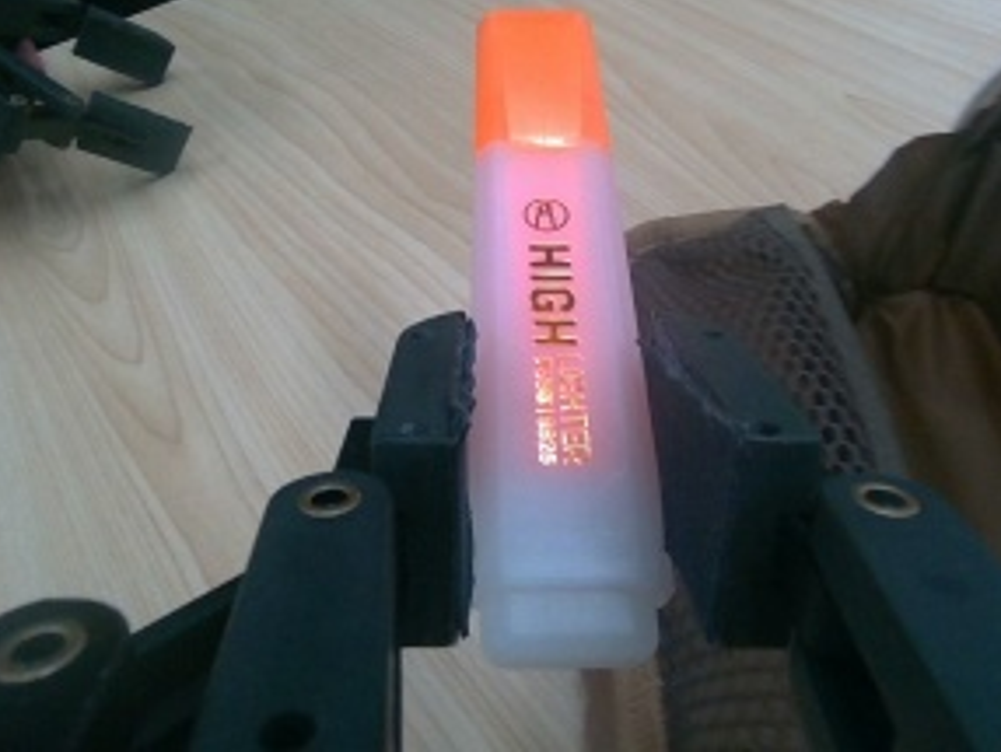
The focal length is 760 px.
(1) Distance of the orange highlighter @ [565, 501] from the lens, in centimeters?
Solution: 8.2 cm
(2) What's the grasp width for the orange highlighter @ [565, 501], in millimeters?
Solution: 19 mm
